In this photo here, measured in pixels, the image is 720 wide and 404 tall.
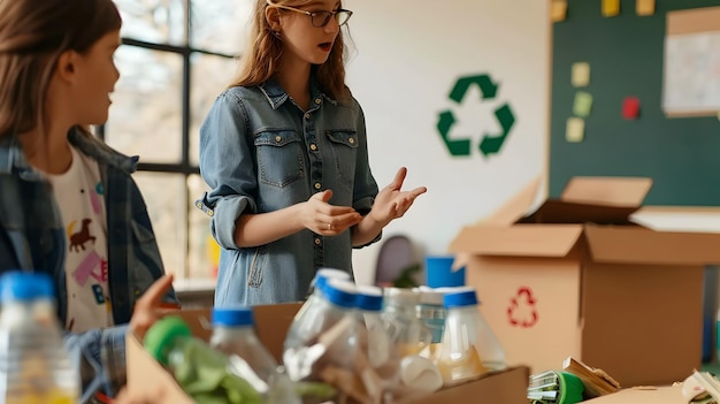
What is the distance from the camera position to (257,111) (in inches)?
66.3

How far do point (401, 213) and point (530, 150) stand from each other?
2.46 metres

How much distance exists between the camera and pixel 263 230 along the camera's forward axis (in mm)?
1575

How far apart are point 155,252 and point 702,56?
9.22 feet

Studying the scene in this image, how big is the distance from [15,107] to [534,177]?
10.1 feet

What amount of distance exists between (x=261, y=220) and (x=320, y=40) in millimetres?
370

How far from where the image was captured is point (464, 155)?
13.6ft

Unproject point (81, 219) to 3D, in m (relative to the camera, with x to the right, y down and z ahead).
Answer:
(-0.37, 0.02, 1.16)

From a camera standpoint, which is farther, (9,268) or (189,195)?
(189,195)

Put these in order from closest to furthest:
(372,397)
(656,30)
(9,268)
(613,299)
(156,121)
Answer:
(372,397)
(9,268)
(613,299)
(656,30)
(156,121)

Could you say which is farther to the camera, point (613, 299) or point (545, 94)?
point (545, 94)

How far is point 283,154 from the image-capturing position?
169 centimetres

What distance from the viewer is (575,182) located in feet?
10.3

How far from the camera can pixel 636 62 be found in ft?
11.9

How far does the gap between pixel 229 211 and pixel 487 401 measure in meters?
0.83

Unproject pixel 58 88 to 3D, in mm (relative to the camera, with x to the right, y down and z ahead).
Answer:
(-386, -146, 1111)

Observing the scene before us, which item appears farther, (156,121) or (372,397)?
(156,121)

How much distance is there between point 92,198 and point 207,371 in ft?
1.69

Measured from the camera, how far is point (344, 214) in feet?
4.56

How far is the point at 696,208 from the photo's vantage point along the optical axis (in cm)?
346

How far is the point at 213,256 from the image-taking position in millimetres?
4414

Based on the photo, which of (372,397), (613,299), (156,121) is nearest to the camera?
(372,397)

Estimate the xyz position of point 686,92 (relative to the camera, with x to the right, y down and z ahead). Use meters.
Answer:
(1.30, -0.44, 3.48)
